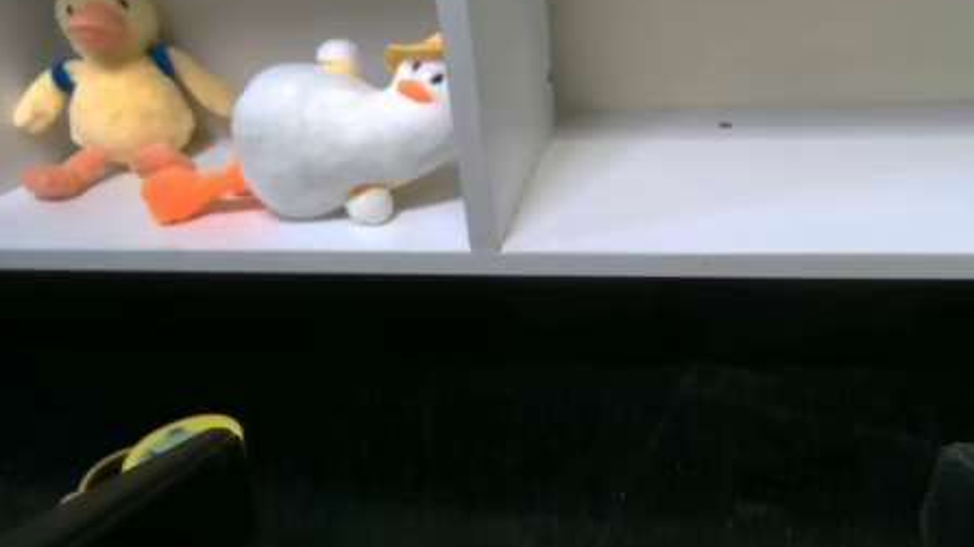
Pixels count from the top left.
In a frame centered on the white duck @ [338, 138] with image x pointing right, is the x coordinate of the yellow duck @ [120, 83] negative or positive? negative
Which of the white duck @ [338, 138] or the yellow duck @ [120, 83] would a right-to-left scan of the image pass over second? the yellow duck
